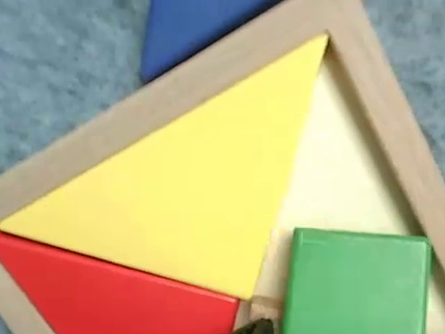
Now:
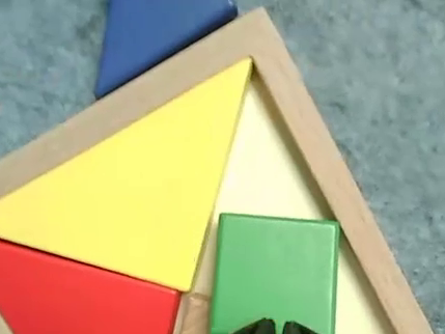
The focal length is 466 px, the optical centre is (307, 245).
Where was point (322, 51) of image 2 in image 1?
[407, 20]
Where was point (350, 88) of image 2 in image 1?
[439, 64]
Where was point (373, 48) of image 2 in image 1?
out of view
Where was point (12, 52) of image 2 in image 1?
[41, 23]
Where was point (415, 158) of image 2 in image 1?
out of view
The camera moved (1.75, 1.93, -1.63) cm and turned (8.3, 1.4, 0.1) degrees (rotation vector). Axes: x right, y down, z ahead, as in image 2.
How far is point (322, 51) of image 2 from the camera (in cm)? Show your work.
In image 1: (407, 20)
Lens distortion: small
Corrected for the turn = (407, 20) rotated by (-8.3, -1.4, -0.1) degrees = (390, 99)
Shift in x = 390 - 322 = 68 px
Pixels from centre = 390 - 307 = 83 px
Depth = (focal length * move right - pixels from centre * move ahead) / shift = (466 * 1.75 - 83 * (-1.63)) / 68 = (815.5 - (-135.29)) / 68 = 950.79 / 68 = 14.0 cm
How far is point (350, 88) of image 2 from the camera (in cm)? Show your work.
In image 1: (439, 64)
Lens distortion: small
Corrected for the turn = (439, 64) rotated by (-8.3, -1.4, -0.1) degrees = (421, 139)
Shift in x = 421 - 350 = 71 px
Pixels from centre = 421 - 307 = 114 px
Depth = (focal length * move right - pixels from centre * move ahead) / shift = (466 * 1.75 - 114 * (-1.63)) / 71 = (815.5 - (-185.82)) / 71 = 1001.32 / 71 = 14.1 cm
